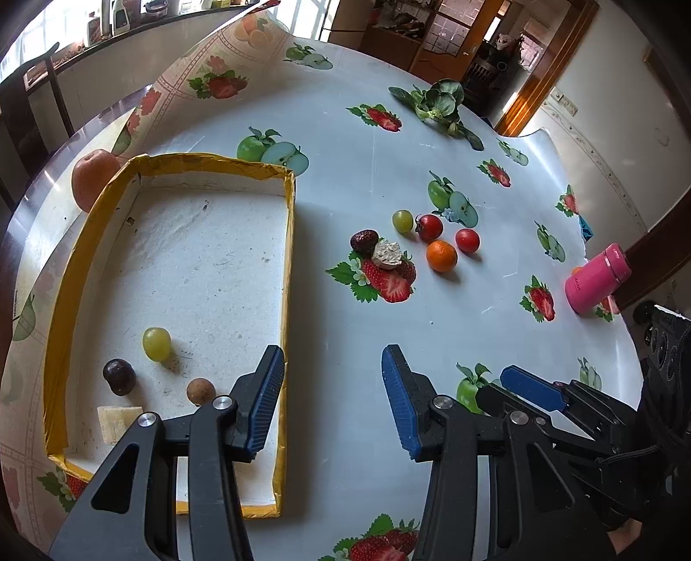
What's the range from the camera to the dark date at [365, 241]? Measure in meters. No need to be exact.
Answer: About 0.25 meters.
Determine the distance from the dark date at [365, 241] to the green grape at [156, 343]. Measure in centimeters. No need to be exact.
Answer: 20 centimeters or so.
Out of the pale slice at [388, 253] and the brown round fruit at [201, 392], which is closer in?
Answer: The brown round fruit is in front.
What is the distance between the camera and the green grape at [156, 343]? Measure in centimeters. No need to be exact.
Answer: It's about 16 centimeters away.
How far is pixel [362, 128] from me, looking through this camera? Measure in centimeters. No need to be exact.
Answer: 33 centimeters from the camera.
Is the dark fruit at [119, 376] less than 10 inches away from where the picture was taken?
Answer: yep
